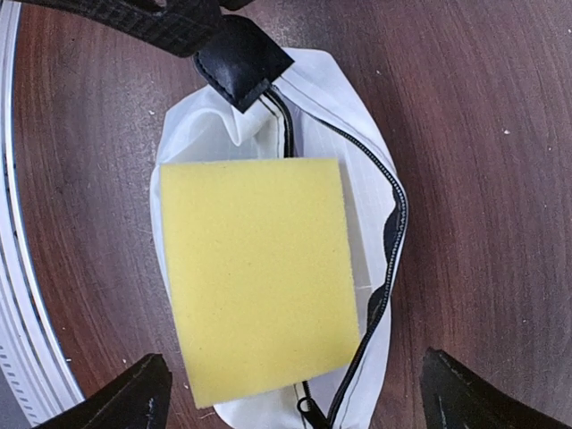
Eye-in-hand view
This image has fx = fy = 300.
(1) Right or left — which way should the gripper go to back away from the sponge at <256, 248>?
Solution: right
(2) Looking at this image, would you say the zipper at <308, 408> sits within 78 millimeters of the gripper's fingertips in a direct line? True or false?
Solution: true
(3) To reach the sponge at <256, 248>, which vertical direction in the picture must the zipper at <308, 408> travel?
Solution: up
